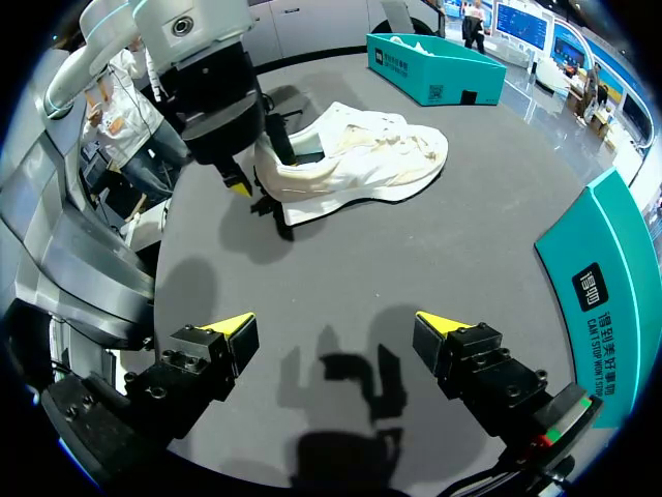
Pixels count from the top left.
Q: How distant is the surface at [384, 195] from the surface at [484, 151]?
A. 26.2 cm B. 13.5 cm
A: A. 26.2 cm
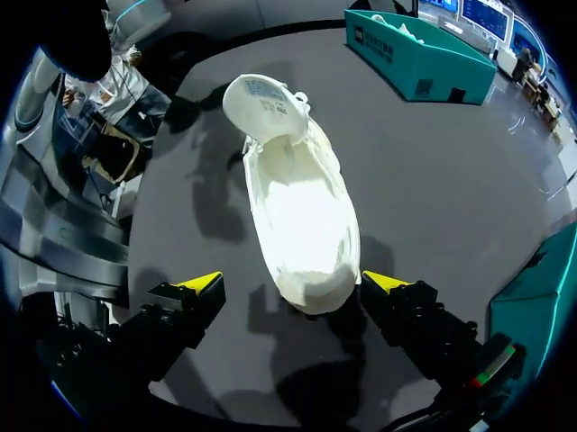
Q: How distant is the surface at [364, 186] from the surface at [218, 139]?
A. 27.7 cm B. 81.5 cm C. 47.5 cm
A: A. 27.7 cm
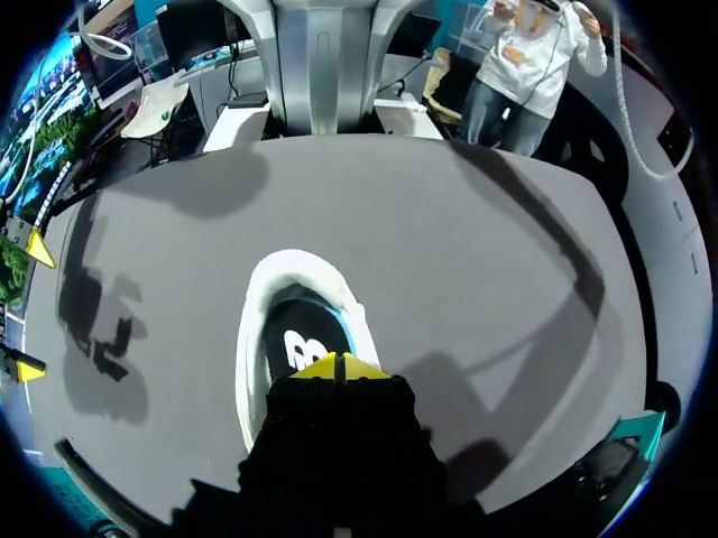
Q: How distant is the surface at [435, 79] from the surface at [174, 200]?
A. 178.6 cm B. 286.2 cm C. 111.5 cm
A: A. 178.6 cm
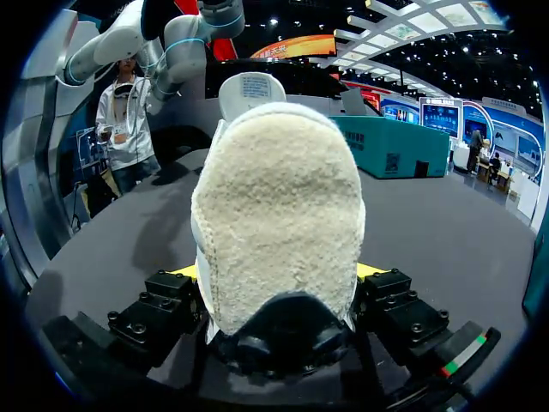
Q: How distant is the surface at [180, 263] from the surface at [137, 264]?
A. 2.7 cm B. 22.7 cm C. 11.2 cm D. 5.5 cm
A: D. 5.5 cm
